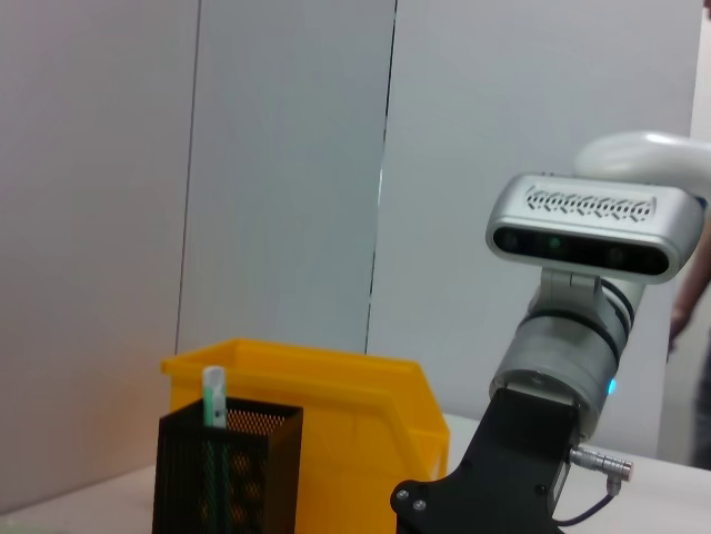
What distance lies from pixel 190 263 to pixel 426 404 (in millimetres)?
266

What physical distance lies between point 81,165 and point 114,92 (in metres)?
0.070

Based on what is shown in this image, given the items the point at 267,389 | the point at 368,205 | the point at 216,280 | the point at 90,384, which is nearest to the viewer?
the point at 267,389

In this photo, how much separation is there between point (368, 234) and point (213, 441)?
1.995ft

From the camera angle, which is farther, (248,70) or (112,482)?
(248,70)

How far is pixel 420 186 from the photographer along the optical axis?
0.975 metres

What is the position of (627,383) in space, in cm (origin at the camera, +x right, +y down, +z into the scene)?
(35.3, 14.3, 86.4)

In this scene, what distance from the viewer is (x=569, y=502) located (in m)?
0.647

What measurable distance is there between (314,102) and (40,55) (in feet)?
1.243

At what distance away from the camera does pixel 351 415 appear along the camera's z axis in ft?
1.636

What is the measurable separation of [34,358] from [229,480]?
0.713ft

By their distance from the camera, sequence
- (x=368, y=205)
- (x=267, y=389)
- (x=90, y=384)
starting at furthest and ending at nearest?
(x=368, y=205), (x=90, y=384), (x=267, y=389)

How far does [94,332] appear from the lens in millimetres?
575

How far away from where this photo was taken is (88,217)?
0.558 m

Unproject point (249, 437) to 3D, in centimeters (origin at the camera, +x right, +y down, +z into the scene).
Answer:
(-5.9, 10.0, 40.3)

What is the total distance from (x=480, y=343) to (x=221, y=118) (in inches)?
18.80

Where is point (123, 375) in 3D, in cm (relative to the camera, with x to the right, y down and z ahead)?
(-20.0, 9.4, 60.7)

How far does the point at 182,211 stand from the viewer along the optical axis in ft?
2.141

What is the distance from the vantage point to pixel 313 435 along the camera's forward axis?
1.668ft

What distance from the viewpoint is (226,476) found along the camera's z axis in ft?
1.338

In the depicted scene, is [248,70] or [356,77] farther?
[356,77]

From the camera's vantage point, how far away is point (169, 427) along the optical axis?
1.359 feet

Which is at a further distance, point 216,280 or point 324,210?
point 324,210
